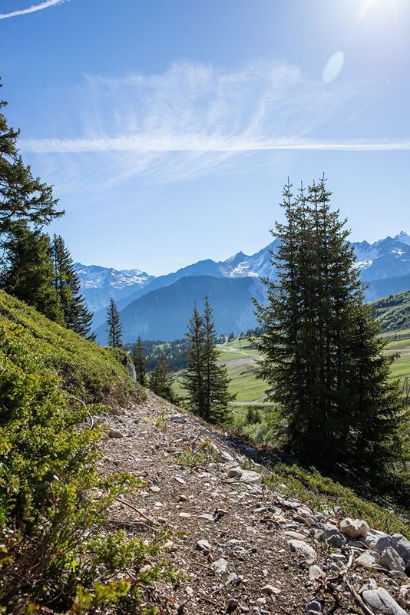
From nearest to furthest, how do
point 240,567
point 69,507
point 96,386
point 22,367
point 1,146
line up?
point 69,507 → point 240,567 → point 22,367 → point 96,386 → point 1,146

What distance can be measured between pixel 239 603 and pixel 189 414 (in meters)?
13.0

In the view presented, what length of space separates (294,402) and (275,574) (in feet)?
50.7

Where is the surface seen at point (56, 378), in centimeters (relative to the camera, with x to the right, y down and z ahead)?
(-261, 126, 589)

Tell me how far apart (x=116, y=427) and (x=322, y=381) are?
40.9ft

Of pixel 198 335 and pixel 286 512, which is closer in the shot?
pixel 286 512

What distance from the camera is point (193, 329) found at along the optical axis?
38747 mm

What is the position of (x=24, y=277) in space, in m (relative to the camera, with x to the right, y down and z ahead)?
(-15.49, -2.48, 28.93)

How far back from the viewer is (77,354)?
584 inches

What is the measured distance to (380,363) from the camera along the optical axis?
19.1 m

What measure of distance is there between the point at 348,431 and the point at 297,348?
514 cm

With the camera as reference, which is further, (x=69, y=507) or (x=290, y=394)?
(x=290, y=394)

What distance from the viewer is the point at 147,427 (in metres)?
10.8

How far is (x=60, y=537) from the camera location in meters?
2.87

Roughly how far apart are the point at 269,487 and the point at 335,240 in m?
15.2

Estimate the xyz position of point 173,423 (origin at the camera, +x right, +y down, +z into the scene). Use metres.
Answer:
(-1.15, 4.19, 12.14)

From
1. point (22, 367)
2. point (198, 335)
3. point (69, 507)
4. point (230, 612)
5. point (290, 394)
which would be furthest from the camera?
point (198, 335)

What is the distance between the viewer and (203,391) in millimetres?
36143

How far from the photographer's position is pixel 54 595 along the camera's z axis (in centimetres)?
294

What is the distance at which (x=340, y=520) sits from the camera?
21.1 ft

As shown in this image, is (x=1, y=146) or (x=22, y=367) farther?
(x=1, y=146)

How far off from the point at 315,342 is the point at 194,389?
21.0 metres

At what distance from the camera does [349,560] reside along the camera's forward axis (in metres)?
4.76
